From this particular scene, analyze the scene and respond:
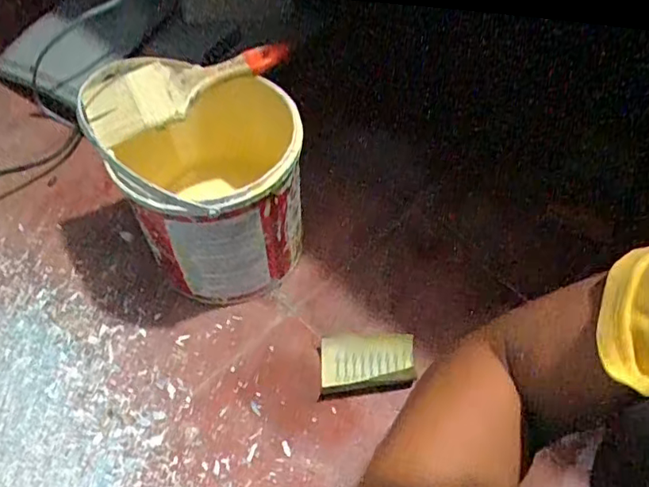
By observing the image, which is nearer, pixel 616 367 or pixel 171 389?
pixel 616 367

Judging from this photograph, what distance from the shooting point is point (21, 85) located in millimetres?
833

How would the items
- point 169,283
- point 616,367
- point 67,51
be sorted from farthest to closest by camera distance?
point 67,51 > point 169,283 > point 616,367

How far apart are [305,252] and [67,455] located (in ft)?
1.061

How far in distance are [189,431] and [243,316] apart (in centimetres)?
13.2

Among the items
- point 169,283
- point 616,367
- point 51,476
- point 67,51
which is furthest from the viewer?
point 67,51

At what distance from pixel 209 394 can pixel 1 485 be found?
0.204 m

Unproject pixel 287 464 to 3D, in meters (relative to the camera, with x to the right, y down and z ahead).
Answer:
(-0.035, 0.212, 0.551)

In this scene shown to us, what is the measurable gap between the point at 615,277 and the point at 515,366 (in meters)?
0.068

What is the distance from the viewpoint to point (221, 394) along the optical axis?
591 mm

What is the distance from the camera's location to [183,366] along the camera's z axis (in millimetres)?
604

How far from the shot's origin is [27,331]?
2.055 feet

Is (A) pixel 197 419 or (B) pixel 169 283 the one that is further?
(B) pixel 169 283

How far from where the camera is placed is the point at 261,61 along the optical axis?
61.5cm

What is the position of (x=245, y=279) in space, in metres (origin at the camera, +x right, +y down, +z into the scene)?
(-0.085, 0.039, 0.615)

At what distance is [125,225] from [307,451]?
0.345 meters

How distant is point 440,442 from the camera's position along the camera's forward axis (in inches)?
10.80

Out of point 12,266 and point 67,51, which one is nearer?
point 12,266

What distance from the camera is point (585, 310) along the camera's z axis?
0.914 feet

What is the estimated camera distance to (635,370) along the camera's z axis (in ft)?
0.772

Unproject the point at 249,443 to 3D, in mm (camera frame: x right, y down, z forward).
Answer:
(-74, 197, 562)

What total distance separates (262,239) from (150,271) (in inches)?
6.50

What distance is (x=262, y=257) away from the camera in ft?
1.957
